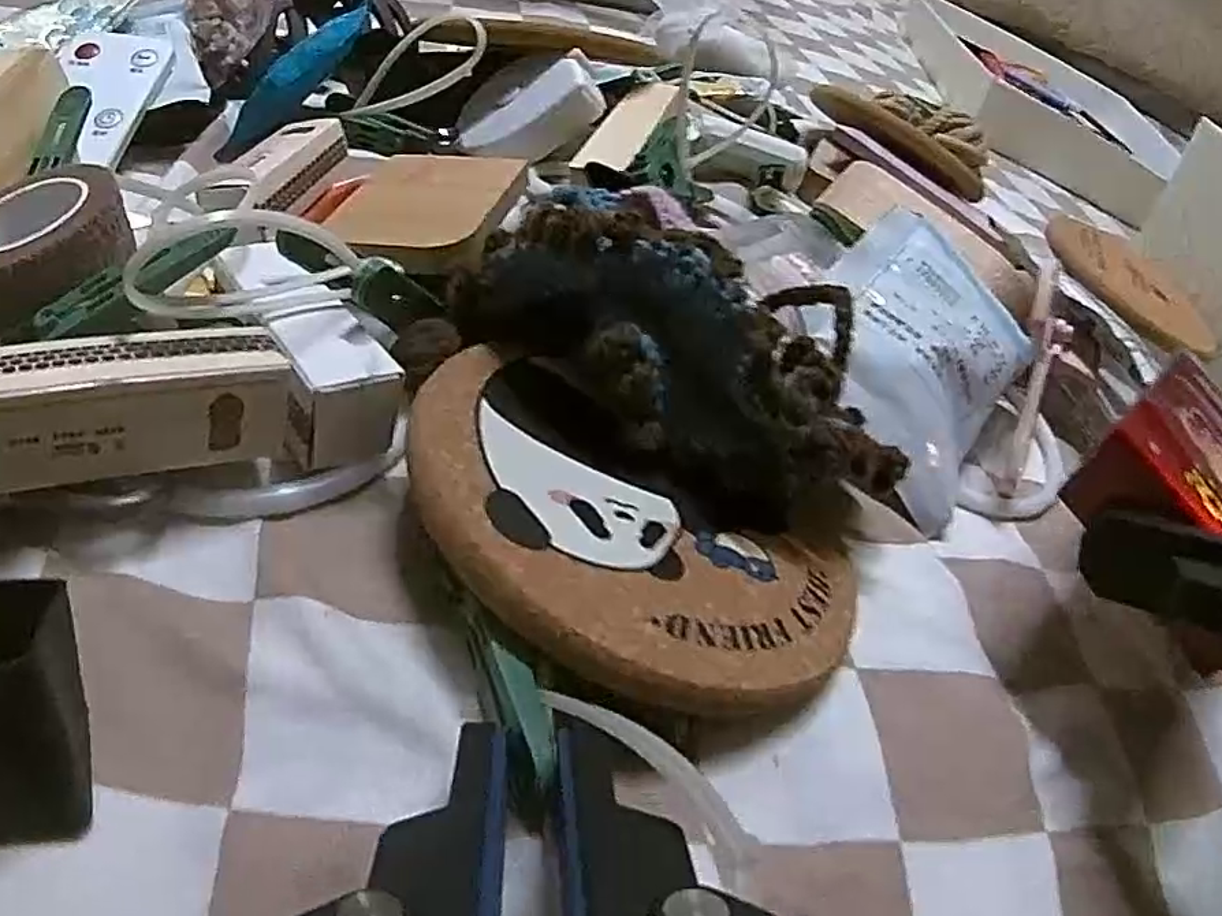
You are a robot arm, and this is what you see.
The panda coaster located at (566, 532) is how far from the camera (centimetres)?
Maybe 14.1 cm.
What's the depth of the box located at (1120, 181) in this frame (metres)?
Maybe 0.450 m.
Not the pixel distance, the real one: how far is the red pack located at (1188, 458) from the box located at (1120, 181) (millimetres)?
Roughly 486 mm.
